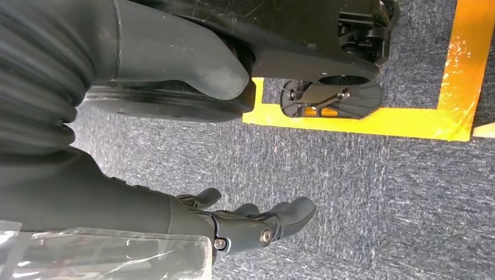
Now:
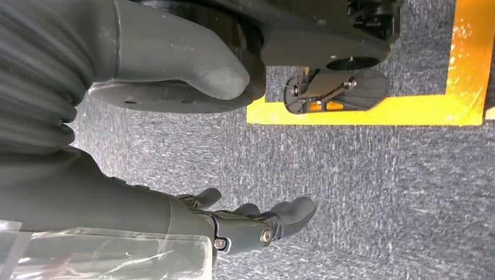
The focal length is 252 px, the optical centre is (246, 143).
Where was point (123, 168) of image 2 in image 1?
[117, 158]
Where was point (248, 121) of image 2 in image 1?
[244, 120]
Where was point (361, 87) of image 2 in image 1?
[355, 95]
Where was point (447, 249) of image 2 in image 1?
[427, 259]
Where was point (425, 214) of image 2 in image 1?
[409, 224]
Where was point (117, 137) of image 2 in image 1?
[113, 126]
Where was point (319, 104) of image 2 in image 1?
[314, 109]
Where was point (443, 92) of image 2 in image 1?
[434, 107]
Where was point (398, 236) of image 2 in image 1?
[381, 243]
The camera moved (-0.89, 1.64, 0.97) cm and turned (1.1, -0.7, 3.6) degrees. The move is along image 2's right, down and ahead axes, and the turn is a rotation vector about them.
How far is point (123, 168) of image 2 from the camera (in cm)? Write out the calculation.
Match in image 1: (117, 158)
Lens distortion: small
Without the rotation = (117, 158) rotated by (-1.1, 0.7, -3.6) degrees = (122, 171)
Parallax in y = 171 - 168 = 3 px, too small to triangulate
Estimated depth ~ 141.8 cm
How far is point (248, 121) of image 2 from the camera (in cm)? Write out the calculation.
Match in image 1: (244, 120)
Lens distortion: small
Without the rotation = (244, 120) rotated by (-1.1, 0.7, -3.6) degrees = (246, 125)
Parallax in y = 125 - 121 = 4 px, too small to triangulate
Estimated depth ~ 93.6 cm
